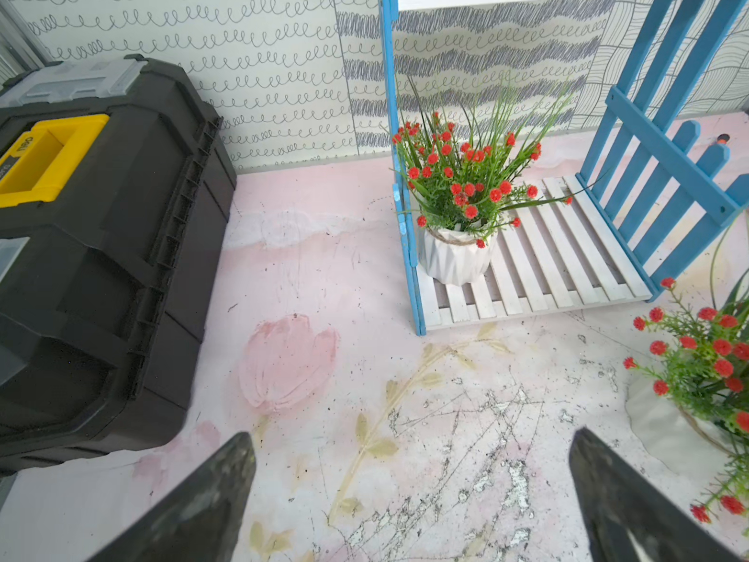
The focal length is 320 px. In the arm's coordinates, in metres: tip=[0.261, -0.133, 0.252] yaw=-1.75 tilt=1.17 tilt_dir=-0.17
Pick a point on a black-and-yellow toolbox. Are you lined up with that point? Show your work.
Black-and-yellow toolbox: at (98, 177)
Spot straight below the gripper: (418, 520)
Error right in the picture ~ -0.270 m
Error up in the picture ~ 0.210 m
Picture right, in the arm's axes = (cos(yaw), sin(yaw)) = (cos(-1.75), sin(-1.75)) = (-0.178, -0.984)
Picture up, in the arm's axes = (-sin(yaw), cos(yaw)) = (0.984, -0.178)
Move = error right * picture right + error up * picture up = -0.270 * (-0.178, -0.984) + 0.210 * (0.984, -0.178) = (0.255, 0.228) m
Target = tip + move = (0.261, -0.133) + (0.255, 0.228) = (0.516, 0.095) m
Distance to move = sqrt(0.255**2 + 0.228**2) = 0.342 m
Lined up (within 0.02 m)? 0.342 >= 0.02, so no
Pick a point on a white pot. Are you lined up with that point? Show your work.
White pot: at (455, 261)
Spot straight below the gripper: (418, 520)
Error right in the picture ~ 0.044 m
Error up in the picture ~ 0.210 m
Picture right, in the arm's axes = (cos(yaw), sin(yaw)) = (cos(-1.75), sin(-1.75)) = (-0.178, -0.984)
Picture up, in the arm's axes = (-sin(yaw), cos(yaw)) = (0.984, -0.178)
Move = error right * picture right + error up * picture up = 0.044 * (-0.178, -0.984) + 0.210 * (0.984, -0.178) = (0.199, -0.081) m
Target = tip + move = (0.261, -0.133) + (0.199, -0.081) = (0.460, -0.214) m
Distance to move = sqrt(0.199**2 + (-0.081)**2) = 0.215 m
Lined up (within 0.02 m)? 0.215 >= 0.02, so no
